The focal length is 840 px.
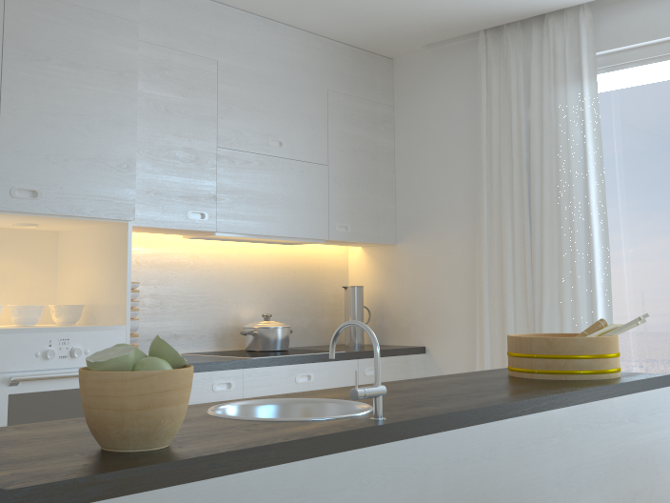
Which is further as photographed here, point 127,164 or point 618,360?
point 127,164

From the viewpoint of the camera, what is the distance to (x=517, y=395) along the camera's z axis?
7.65 feet

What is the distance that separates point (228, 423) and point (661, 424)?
170cm

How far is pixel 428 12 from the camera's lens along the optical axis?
4333mm

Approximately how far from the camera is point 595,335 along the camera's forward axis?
2963 millimetres

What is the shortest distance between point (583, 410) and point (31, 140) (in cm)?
217

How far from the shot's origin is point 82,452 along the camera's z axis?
1.50 meters

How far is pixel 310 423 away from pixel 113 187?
1.91 metres

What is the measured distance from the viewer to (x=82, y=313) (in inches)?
146

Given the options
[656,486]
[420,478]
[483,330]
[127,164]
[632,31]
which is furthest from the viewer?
[483,330]

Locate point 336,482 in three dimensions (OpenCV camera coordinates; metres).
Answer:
(0.00, 0.45, 1.69)

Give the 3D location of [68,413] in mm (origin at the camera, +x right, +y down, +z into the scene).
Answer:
(-1022, 619, 3261)

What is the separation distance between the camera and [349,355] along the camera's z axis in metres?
4.44

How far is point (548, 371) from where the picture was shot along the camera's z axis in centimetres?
280

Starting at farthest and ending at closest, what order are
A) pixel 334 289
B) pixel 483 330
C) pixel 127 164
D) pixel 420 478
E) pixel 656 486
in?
pixel 334 289
pixel 483 330
pixel 127 164
pixel 656 486
pixel 420 478

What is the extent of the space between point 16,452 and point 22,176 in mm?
1862

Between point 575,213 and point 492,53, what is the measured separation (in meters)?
1.04

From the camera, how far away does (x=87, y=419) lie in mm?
1505

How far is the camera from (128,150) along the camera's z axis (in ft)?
11.4

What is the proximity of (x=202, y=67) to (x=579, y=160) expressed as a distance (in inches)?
76.7

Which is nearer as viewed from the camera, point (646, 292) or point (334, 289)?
point (646, 292)

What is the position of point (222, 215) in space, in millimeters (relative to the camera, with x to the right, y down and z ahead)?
(-550, -175, 4101)

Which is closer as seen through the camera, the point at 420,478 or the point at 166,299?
the point at 420,478
